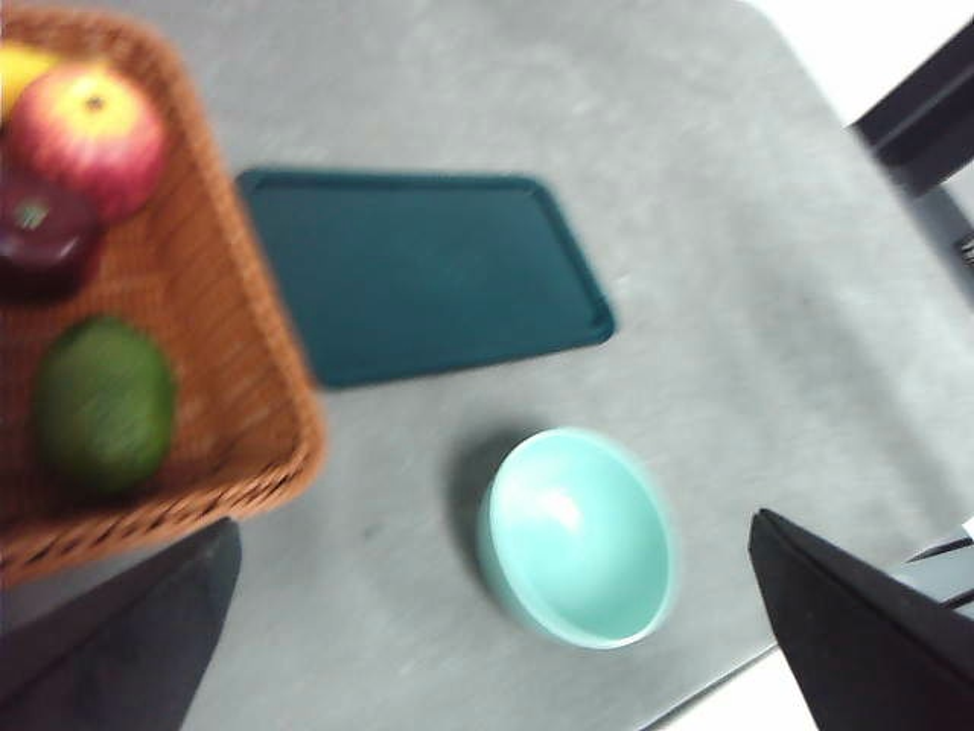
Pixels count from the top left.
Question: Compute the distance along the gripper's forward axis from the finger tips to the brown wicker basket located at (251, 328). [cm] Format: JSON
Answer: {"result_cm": 22.0}

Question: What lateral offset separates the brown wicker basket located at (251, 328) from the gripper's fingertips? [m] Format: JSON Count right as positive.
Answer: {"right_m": -0.122}

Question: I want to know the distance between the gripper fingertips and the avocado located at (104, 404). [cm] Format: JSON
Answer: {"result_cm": 23.3}

